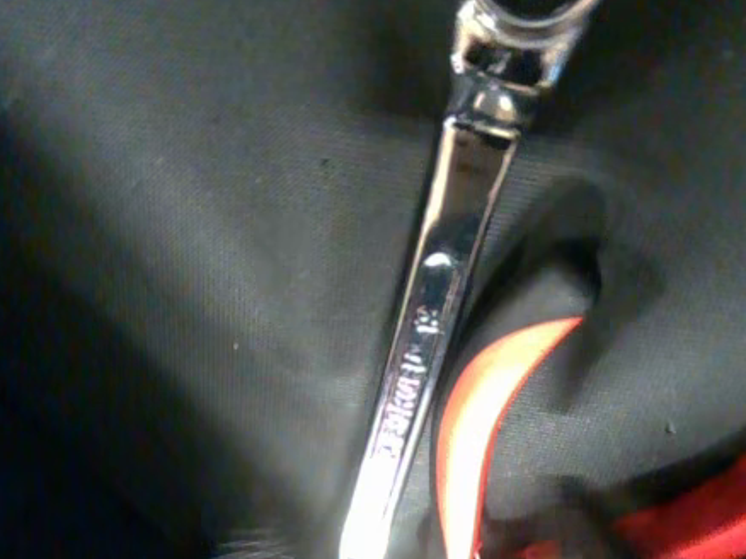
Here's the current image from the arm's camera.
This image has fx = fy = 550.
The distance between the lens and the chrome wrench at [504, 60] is 3 in.
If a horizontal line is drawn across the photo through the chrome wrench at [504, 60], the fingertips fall below it.
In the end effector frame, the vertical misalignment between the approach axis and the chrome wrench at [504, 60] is 3 in up.
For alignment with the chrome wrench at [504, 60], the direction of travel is right.
